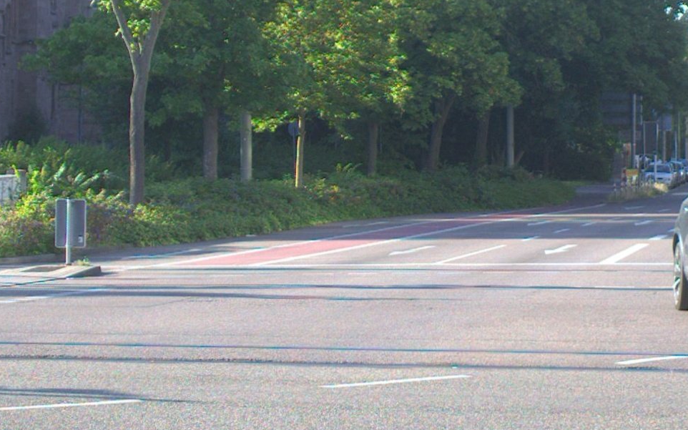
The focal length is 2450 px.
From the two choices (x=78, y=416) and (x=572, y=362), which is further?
(x=572, y=362)

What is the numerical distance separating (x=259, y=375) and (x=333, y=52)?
187 feet

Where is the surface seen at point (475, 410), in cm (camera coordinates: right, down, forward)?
(79, 117, 1479)

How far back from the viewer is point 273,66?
64786 mm

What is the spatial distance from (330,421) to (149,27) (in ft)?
146

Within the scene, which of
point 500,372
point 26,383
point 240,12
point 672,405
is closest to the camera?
point 672,405

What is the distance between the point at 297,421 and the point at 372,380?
123 inches

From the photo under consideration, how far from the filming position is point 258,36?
2556 inches

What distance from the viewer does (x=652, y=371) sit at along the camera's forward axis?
60.2 ft

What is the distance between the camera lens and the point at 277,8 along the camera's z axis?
64647mm

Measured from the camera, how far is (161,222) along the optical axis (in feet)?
177

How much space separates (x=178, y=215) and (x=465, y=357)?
121 feet

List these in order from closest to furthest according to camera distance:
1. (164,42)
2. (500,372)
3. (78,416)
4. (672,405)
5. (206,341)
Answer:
(78,416), (672,405), (500,372), (206,341), (164,42)

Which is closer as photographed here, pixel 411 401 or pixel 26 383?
pixel 411 401

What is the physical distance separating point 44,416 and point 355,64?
5980cm

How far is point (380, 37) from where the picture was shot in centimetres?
7467

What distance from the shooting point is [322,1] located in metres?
65.6

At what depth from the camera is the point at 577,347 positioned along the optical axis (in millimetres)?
20511

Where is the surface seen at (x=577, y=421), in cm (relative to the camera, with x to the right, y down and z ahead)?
(135, 118, 1415)

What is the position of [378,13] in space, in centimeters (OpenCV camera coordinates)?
(104, -598, 7334)

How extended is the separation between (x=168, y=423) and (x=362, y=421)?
1109 millimetres

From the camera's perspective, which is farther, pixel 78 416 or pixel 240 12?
pixel 240 12

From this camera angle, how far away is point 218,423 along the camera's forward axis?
1373 centimetres
